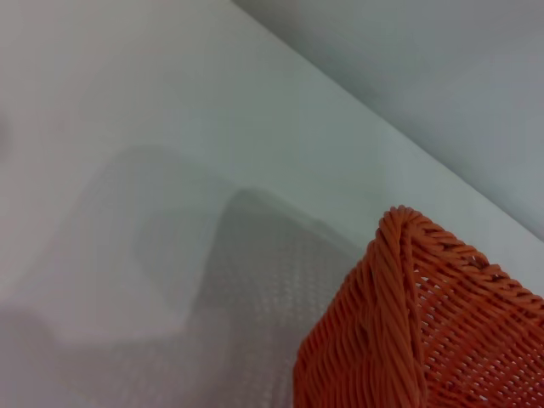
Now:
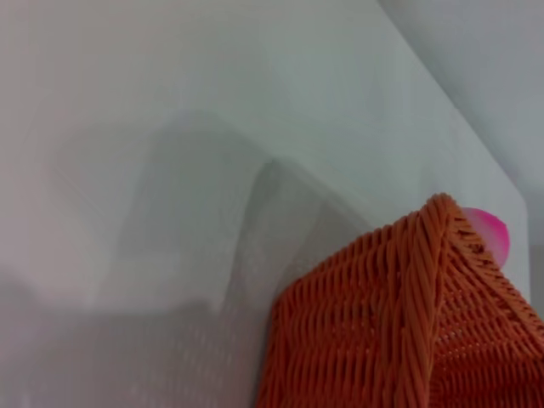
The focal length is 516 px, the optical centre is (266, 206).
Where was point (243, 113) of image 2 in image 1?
[242, 236]
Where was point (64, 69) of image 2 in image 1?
[77, 234]
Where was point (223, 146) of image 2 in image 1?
[224, 271]
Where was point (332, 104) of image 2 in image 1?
[331, 209]
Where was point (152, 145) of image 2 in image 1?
[157, 284]
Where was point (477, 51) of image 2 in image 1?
[478, 133]
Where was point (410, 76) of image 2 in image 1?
[414, 164]
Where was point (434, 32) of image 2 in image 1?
[434, 121]
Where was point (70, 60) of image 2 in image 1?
[83, 226]
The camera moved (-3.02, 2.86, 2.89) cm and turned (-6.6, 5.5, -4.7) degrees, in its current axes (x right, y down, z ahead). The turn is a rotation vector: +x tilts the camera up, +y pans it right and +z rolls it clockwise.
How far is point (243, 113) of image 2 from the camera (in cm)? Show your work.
Same point in image 1: (242, 236)
Lens distortion: small
Without the rotation = (242, 236) rotated by (6.6, -5.5, 4.7) degrees = (192, 172)
Parallax in y = 172 - 113 = 59 px
Pixels from centre = 172 - 206 = -34 px
Depth = (focal length * move down - pixels from centre * move ahead) / parallax = (516 * 2.86 - (-34) * 2.89) / 59 = (1475.76 - (-98.26)) / 59 = 1574.02 / 59 = 26.7 cm
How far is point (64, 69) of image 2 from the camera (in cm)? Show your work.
Same point in image 1: (77, 234)
Lens distortion: small
Without the rotation = (77, 234) rotated by (6.6, -5.5, 4.7) degrees = (19, 156)
Parallax in y = 156 - 69 = 87 px
Pixels from centre = 156 - 206 = -50 px
Depth = (focal length * move down - pixels from centre * move ahead) / parallax = (516 * 2.86 - (-50) * 2.89) / 87 = (1475.76 - (-144.5)) / 87 = 1620.26 / 87 = 18.6 cm
